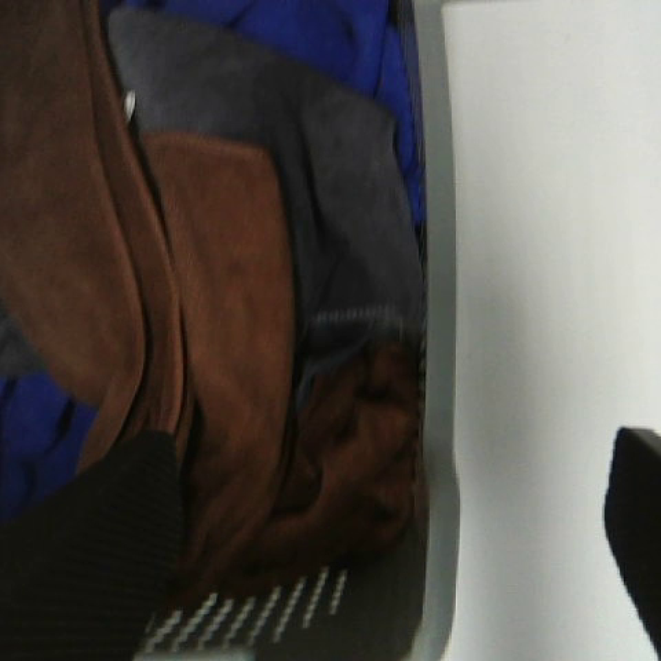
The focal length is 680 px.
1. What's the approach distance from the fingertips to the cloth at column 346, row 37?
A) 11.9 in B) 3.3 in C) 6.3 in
A
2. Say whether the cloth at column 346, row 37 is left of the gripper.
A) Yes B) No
A
